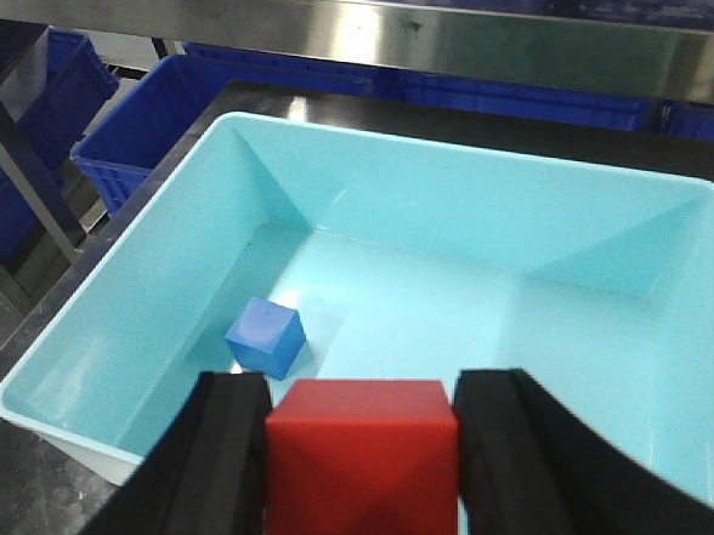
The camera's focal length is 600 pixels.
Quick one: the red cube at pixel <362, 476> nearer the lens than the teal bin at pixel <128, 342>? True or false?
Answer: true
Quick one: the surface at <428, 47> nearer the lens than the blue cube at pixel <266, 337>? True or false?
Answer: false
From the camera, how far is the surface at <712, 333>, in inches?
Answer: ~11.4 in
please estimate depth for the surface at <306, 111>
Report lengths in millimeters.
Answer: ~559 mm
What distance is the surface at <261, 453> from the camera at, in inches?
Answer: ~3.9 in
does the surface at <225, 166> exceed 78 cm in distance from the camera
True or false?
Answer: false
